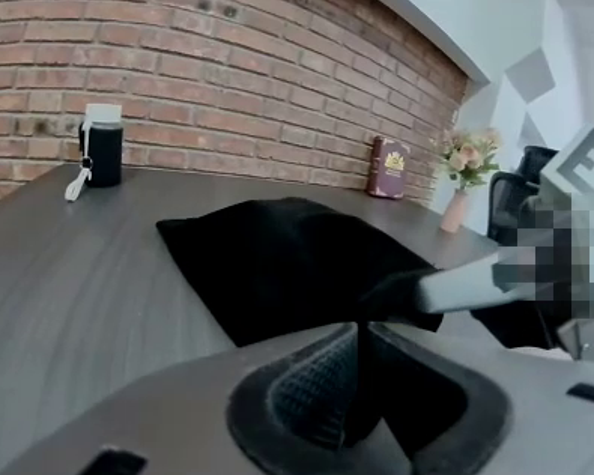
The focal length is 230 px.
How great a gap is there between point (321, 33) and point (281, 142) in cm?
36.2

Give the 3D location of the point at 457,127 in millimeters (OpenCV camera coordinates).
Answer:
(785, -553, 858)

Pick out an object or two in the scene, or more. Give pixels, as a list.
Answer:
- cloth (272, 250)

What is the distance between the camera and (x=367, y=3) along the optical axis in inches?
19.71

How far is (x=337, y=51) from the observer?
571 millimetres

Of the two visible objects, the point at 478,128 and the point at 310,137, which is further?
the point at 478,128

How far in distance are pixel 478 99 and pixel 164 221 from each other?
50.32 inches

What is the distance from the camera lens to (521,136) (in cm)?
104.5

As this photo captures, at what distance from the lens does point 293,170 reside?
0.723m

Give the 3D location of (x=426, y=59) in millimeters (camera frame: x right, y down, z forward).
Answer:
(493, -735, 654)

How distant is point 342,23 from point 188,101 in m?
0.522

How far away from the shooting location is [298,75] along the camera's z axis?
58.2cm

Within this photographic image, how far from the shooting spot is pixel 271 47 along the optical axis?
1.710 feet

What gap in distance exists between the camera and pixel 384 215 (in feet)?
1.951

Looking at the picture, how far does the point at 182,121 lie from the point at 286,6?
1.418ft

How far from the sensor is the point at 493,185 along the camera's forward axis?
0.802 meters

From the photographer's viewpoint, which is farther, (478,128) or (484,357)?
(478,128)

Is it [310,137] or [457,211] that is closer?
[457,211]
